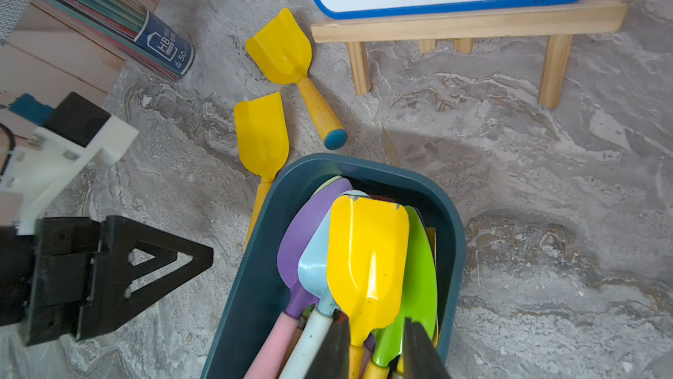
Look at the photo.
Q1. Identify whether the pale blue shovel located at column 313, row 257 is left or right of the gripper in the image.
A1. Left.

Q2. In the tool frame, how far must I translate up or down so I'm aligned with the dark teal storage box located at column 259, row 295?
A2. Down: 4.4 inches.

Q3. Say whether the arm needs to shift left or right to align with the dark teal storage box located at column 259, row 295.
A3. Left.

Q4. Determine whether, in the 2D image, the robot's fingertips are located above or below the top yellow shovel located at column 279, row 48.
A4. Below.

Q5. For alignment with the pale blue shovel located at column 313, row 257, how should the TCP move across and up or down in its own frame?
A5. Left: 2.1 inches; down: 3.0 inches.

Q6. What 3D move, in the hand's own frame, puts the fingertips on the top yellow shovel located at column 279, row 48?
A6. Left: 5.1 inches; up: 2.2 inches; forward: 13.2 inches.

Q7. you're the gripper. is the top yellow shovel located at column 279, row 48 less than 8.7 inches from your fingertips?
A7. No.

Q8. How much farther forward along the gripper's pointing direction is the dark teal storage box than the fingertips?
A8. 4.5 inches.

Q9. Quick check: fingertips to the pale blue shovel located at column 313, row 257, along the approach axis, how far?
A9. 4.7 inches.

